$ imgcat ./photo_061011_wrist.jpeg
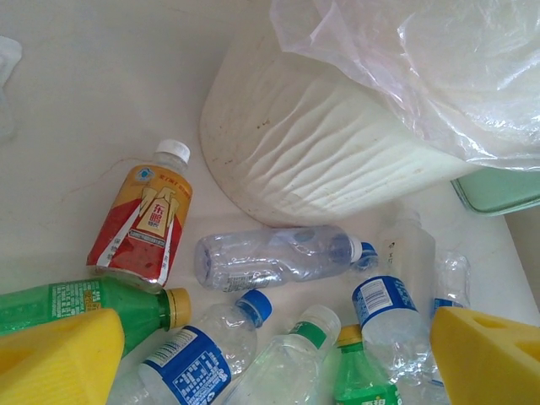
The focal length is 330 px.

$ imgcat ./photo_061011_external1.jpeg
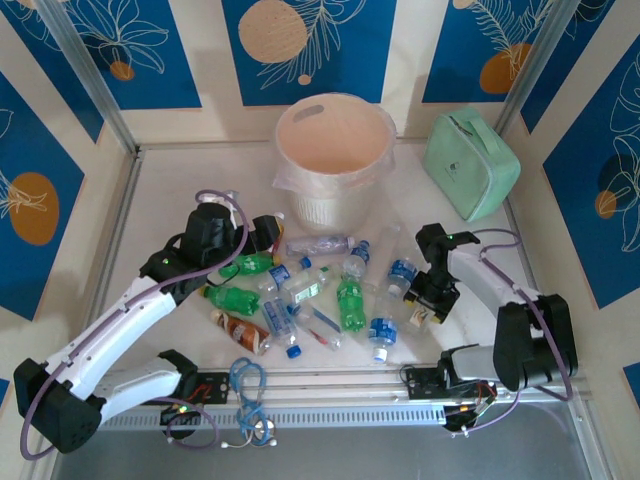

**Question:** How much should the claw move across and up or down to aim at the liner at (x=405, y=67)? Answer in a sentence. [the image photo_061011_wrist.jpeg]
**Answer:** Correction is 5.8 cm to the right and 6.2 cm up.

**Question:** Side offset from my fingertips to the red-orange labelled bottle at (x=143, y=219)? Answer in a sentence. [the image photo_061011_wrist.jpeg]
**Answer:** That's 9.8 cm to the left.

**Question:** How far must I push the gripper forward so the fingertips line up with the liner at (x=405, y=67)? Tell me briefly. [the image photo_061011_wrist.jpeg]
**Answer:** 9.1 cm or so.

